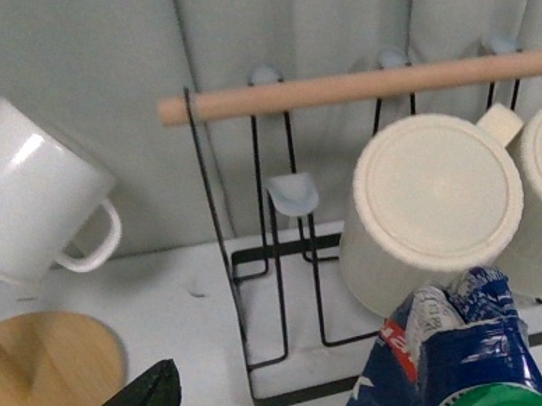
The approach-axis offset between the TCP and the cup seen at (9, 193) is 15.0 centimetres.
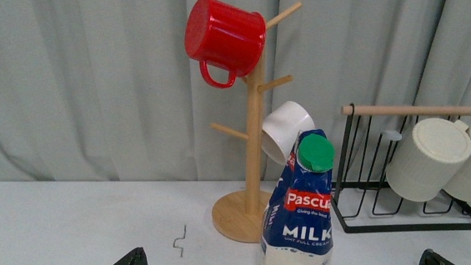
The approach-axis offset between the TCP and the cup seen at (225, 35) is 29.5 centimetres.
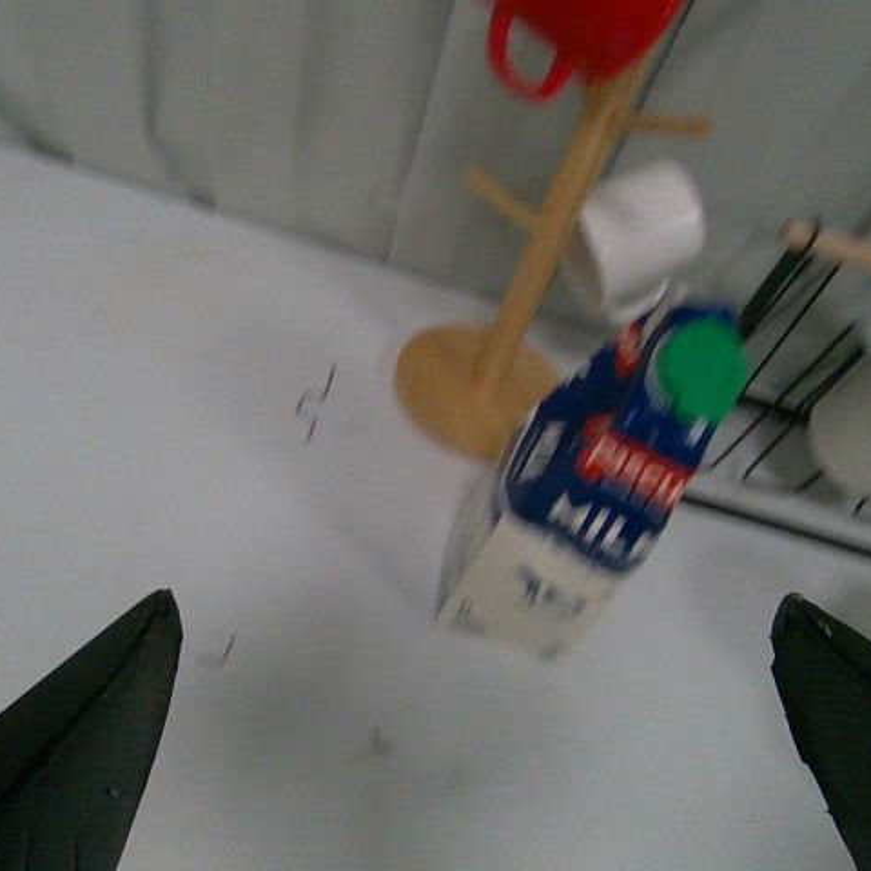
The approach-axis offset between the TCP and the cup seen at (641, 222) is 33.2 centimetres.
